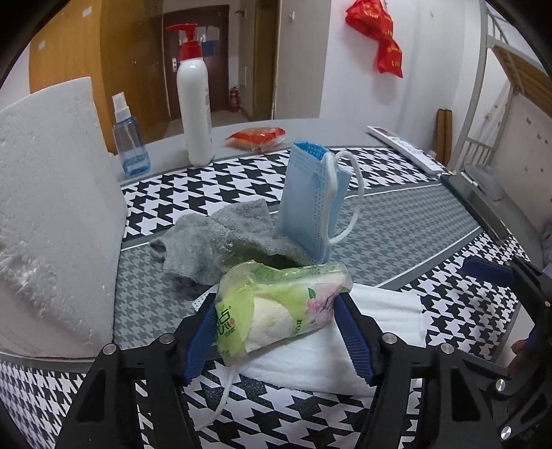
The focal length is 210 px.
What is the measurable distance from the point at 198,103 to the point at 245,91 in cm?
312.5

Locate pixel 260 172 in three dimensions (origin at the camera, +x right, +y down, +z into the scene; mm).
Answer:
(-21, -82, 251)

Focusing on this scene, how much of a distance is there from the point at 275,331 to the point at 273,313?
1.0 centimetres

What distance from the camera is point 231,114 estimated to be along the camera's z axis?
2.936 m

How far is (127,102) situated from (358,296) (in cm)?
177.5

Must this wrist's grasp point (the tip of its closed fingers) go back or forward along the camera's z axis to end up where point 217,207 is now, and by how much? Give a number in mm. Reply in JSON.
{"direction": "forward", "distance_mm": 74}

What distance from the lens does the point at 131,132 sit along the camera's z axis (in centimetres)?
21.0

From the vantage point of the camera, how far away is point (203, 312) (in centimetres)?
9.2

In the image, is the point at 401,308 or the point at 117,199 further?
the point at 117,199

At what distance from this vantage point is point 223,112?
3025 millimetres

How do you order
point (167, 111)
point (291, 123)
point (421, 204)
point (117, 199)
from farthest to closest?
1. point (167, 111)
2. point (291, 123)
3. point (421, 204)
4. point (117, 199)

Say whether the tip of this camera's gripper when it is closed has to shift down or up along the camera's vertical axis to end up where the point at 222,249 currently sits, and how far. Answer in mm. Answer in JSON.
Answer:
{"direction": "up", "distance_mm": 29}

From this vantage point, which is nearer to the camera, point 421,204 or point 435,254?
point 435,254

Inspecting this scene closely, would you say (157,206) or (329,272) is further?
(157,206)

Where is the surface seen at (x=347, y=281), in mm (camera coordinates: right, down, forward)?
(40, 24, 115)

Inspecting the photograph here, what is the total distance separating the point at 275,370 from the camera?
4.20 inches

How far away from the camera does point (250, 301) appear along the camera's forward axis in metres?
0.096

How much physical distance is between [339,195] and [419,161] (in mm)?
304

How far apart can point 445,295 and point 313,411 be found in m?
0.148

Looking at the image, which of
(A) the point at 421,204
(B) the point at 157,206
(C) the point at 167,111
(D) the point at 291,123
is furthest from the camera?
(C) the point at 167,111

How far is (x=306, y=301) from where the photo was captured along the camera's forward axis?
4.08 inches

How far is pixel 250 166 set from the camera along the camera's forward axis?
0.258 m

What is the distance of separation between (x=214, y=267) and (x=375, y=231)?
0.150 meters

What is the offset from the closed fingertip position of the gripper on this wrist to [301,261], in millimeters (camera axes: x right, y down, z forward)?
(16, -21, 7)

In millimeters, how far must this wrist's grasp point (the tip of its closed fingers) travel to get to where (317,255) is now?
37

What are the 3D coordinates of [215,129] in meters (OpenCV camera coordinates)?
(-0.122, -0.217, 0.362)

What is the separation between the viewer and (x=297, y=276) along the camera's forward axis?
0.356 feet
